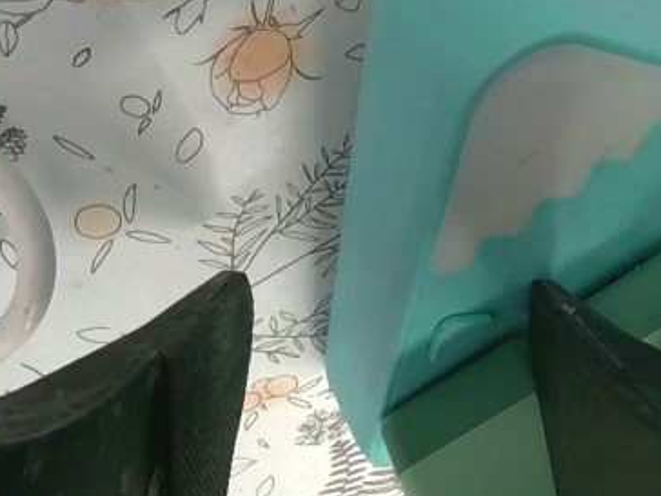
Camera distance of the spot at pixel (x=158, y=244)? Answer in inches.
6.4 inches
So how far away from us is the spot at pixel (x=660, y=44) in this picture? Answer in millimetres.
107 millimetres
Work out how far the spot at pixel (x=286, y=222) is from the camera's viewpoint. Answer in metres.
0.168 metres
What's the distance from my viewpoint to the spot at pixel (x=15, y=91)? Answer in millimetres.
130 millimetres
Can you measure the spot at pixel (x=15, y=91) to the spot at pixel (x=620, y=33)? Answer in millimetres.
104 millimetres
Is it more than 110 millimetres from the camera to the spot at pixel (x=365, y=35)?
Yes
